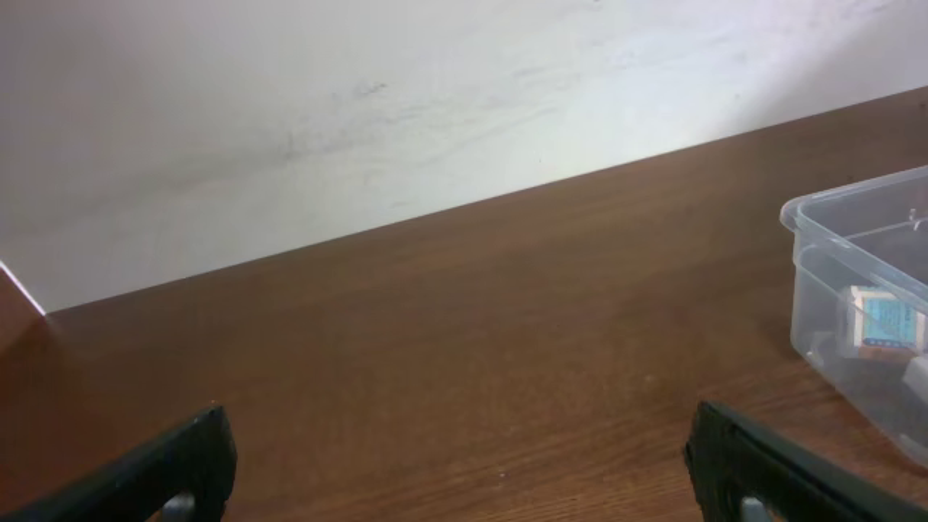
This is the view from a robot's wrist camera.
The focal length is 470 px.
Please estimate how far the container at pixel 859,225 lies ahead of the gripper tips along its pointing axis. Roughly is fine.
19 cm from the fingertips.
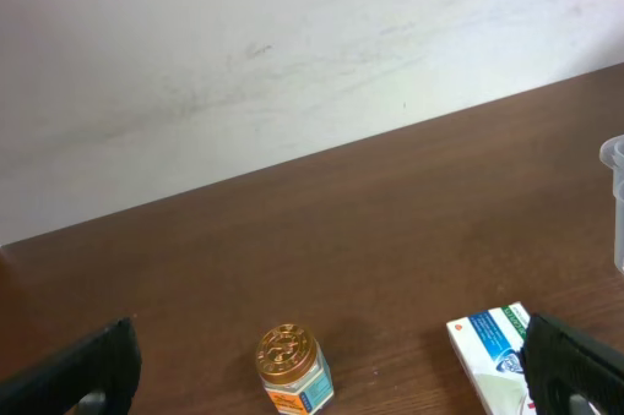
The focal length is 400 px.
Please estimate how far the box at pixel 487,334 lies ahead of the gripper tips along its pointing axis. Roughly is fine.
11 cm from the fingertips.
